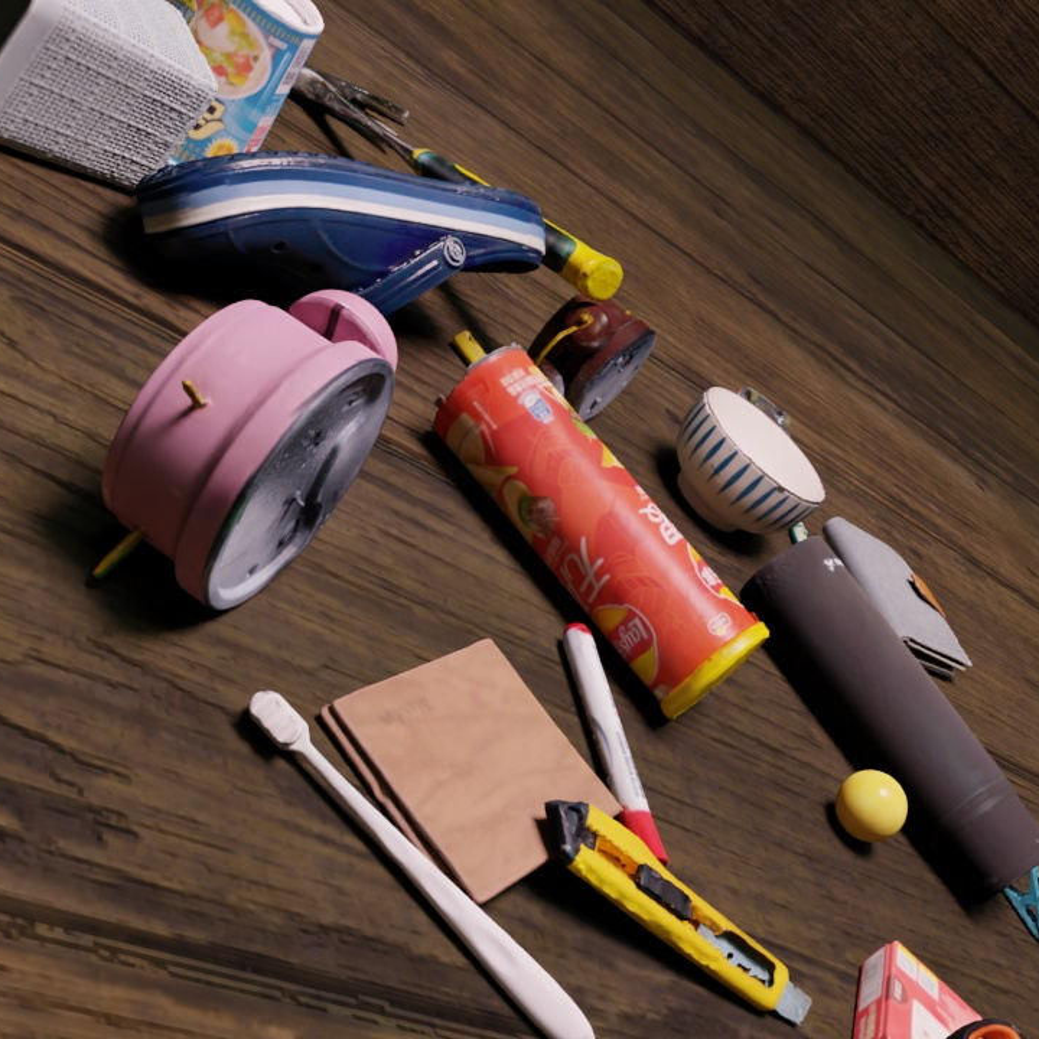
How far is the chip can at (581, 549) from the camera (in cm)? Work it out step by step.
Opposite edges: (453, 341), (737, 668)
Real span across the view ≈ 23.7 cm
Span in pixels = √((737 - 453)² + (668 - 341)²) = 433 px
Focal length ≈ 1320 px
Depth = focal length · real span / span in pixels = 1320 · 23.7 / 433 = 72.2 cm
